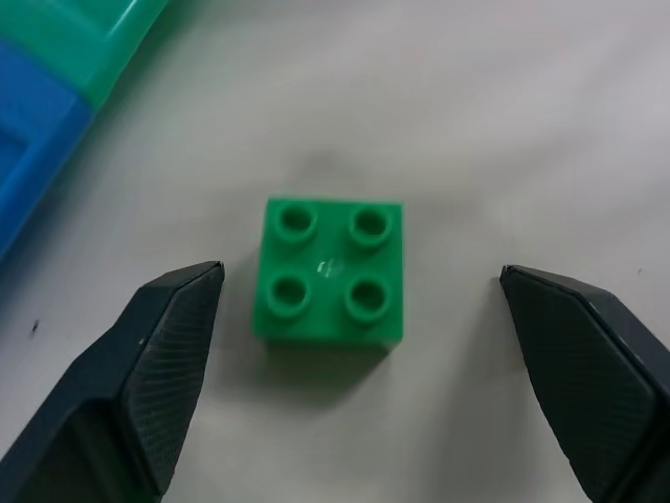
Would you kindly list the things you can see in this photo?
A small green toy brick, two dark gripper fingers, and part of a blue and green object are in view on a pale surface.

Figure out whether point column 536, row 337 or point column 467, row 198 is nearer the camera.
Point column 536, row 337.

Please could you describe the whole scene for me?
A small green toy brick with four hollow round studs sits on a pale, whitish surface. Two dark gripper fingers with ridged inner faces are on either side of it, without touching it. Part of a smooth blue and green object shows in the upper left corner.

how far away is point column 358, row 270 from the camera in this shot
9.3 cm.

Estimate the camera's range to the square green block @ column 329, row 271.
9.3 cm.

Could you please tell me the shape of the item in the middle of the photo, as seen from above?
Roughly square

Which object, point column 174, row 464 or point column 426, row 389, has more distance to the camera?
Point column 426, row 389.

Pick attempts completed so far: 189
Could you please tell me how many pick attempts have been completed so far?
189 pick attempts

